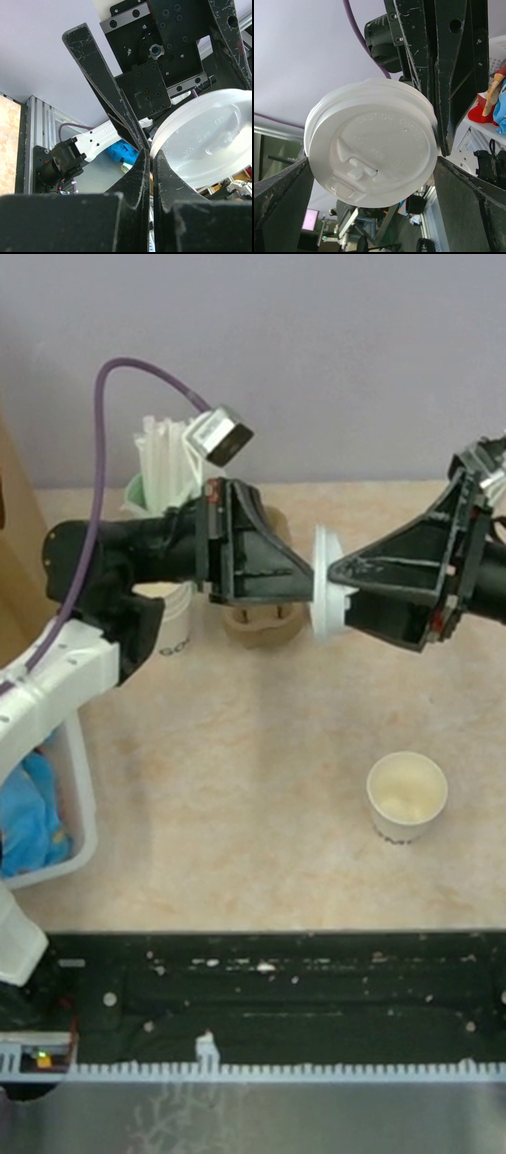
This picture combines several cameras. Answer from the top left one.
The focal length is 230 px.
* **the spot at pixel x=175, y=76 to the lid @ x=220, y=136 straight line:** 3.2 in
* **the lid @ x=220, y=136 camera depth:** 6.5 in
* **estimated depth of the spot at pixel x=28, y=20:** 25.0 in
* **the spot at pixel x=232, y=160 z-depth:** 6.8 in
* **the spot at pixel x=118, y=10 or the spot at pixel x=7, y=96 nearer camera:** the spot at pixel x=118, y=10
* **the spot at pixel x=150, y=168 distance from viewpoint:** 4.5 in
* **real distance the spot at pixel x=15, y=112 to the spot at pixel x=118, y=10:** 24.4 in
